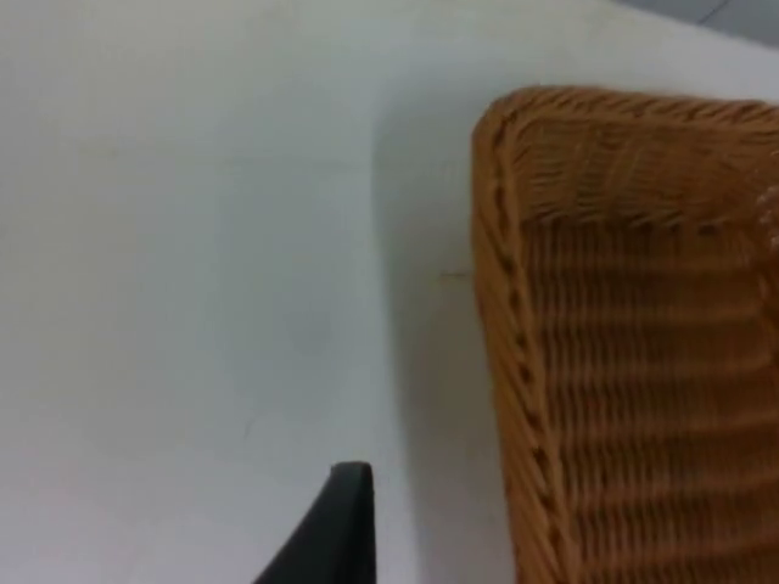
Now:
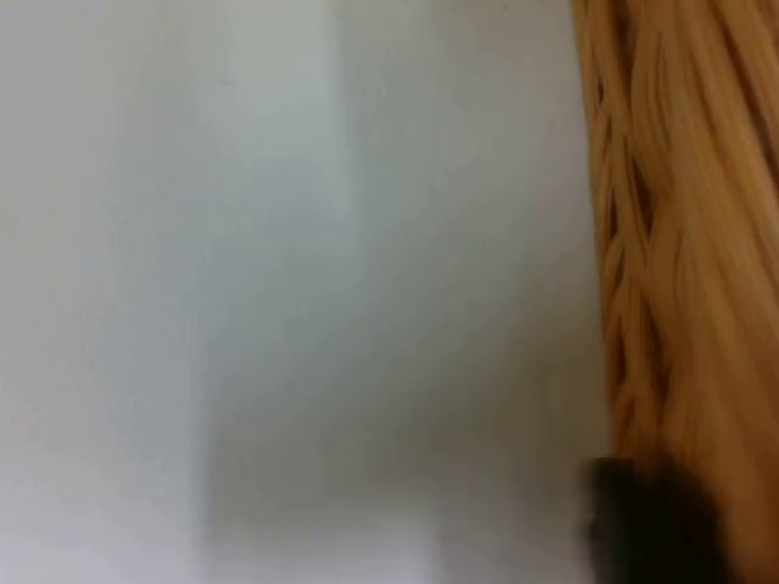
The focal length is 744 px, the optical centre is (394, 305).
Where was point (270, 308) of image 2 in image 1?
[352, 448]
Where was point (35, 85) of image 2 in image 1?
[270, 356]
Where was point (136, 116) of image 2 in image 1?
[305, 368]
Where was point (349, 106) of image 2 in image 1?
[387, 365]
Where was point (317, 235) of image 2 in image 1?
[372, 418]
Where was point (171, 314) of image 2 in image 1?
[312, 448]
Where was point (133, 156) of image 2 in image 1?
[302, 383]
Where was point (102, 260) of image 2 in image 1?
[288, 424]
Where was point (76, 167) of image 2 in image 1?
[281, 387]
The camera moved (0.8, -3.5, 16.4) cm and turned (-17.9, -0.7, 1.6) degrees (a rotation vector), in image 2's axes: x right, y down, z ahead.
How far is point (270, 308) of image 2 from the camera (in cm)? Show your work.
Match in image 1: (352, 448)
Lens distortion: small
Corrected for the turn = (352, 448) rotated by (17.9, 0.7, -1.6) degrees = (362, 214)
Disparity in y = 214 − 308 = -94 px
Pixels from centre = 214 − 305 = -91 px
Depth = (focal length × move down − pixels from centre × move ahead) ÷ disparity = (744 × (-3.5) − (-91) × 16.4) ÷ (-94) = (-2604 − (-1492.4)) ÷ (-94) = -1111.6 ÷ (-94) = 11.8 cm
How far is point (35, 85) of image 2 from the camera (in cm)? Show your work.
Match in image 1: (270, 356)
Lens distortion: small
Corrected for the turn = (270, 356) rotated by (17.9, 0.7, -1.6) degrees = (274, 123)
Disparity in x = 274 − 35 = 239 px
Pixels from centre = 274 − 394 = -120 px
Depth = (focal length × move right − pixels from centre × move ahead) ÷ disparity = (744 × 0.8 − (-120) × 16.4) ÷ 239 = (595.2 − (-1968)) ÷ 239 = 2563.2 ÷ 239 = 10.7 cm
